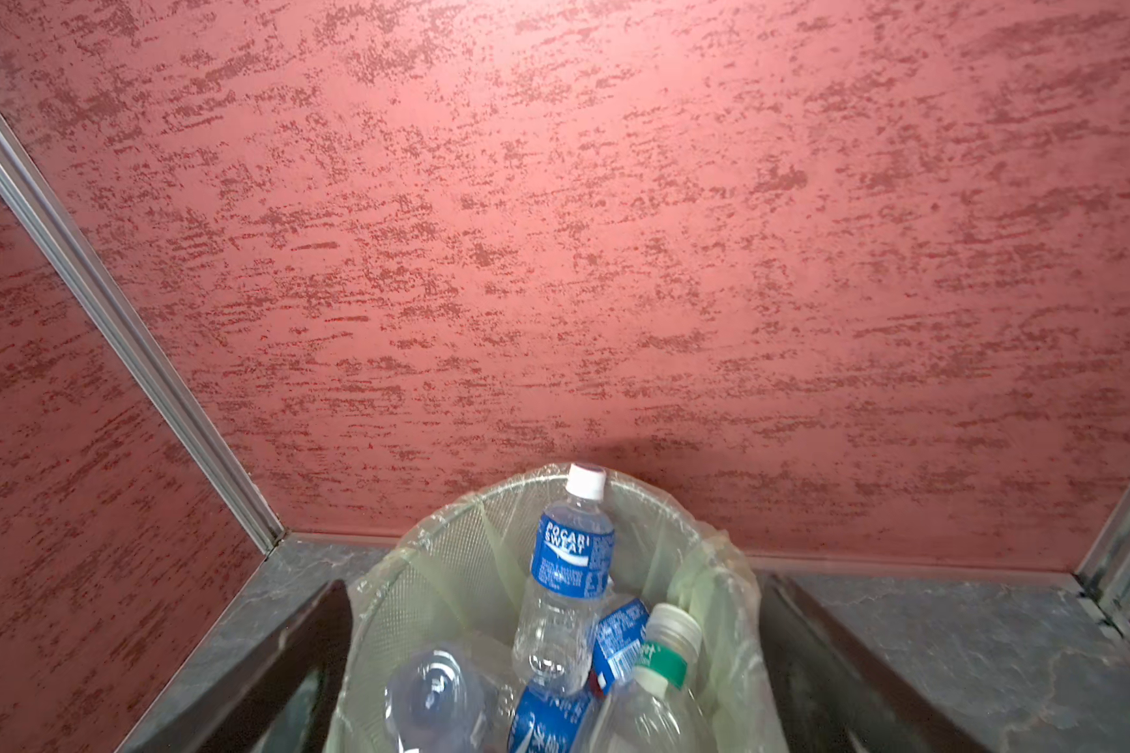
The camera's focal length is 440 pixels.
Can you tell whether the blue-labelled bottle @ (x=571, y=560) is broader than 6 inches?
Answer: Nope
If I'm looking through this camera, how far away is the blue-labelled bottle @ (x=571, y=560)? No need to be exact. Use a full sentence.
Answer: Relative to the camera, the blue-labelled bottle @ (x=571, y=560) sits at a depth of 13 inches.
